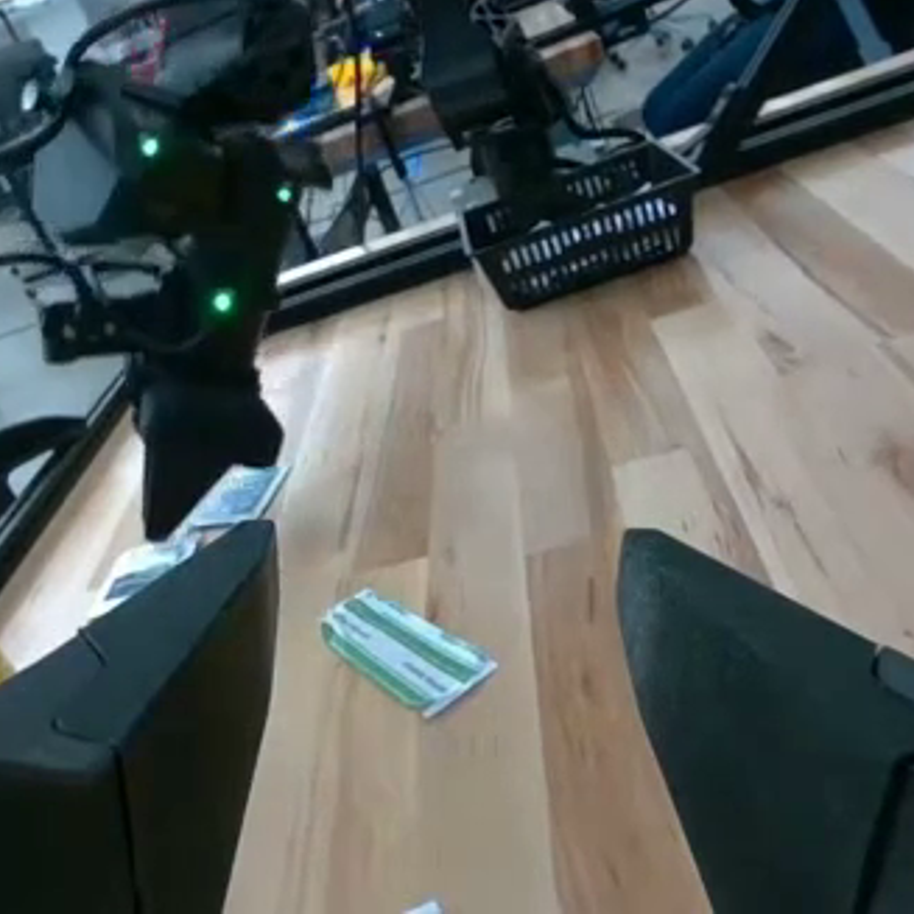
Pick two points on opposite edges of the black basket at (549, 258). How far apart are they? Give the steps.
Physical size: about 15.6 cm
Opposite edges: (482, 265), (694, 187)
Apparent size = sqrt((694 - 482)^2 + (265 - 187)^2) = 226 px
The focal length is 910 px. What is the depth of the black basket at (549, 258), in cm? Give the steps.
Depth = focal length * physical size / apparent size = 910 * 15.6 / 226 = 62.8 cm
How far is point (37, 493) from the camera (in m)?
0.62
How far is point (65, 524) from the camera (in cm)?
60.2
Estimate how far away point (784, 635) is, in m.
0.08
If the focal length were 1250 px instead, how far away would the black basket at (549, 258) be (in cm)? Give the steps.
Depth = focal length * physical size / apparent size = 1250 * 15.6 / 226 = 86.3 cm
